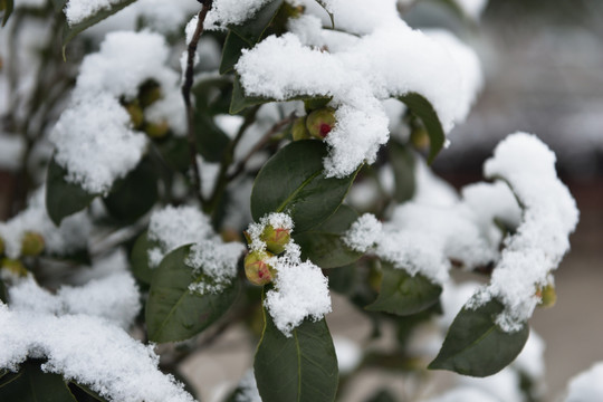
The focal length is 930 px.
<question>Along the viewing direction, how far away is the green leaf at pixel column 298, row 185?</question>
<answer>The green leaf at pixel column 298, row 185 has a depth from the camera of 21.5 inches.</answer>
<question>Please determine how far apart the bud cluster at pixel column 266, row 247 and the white snow pile at pixel column 534, row 227 are.</question>
<answer>The distance separating the bud cluster at pixel column 266, row 247 and the white snow pile at pixel column 534, row 227 is roughly 7.5 inches.</answer>
<question>what depth is the bud cluster at pixel column 266, row 247 at</question>
<answer>Measured from the camera, the bud cluster at pixel column 266, row 247 is 21.4 inches away.</answer>
<question>dist the thin twig at pixel column 260, row 145 to point column 48, row 302?</question>
<answer>The direct distance between the thin twig at pixel column 260, row 145 and point column 48, row 302 works out to 7.0 inches.</answer>
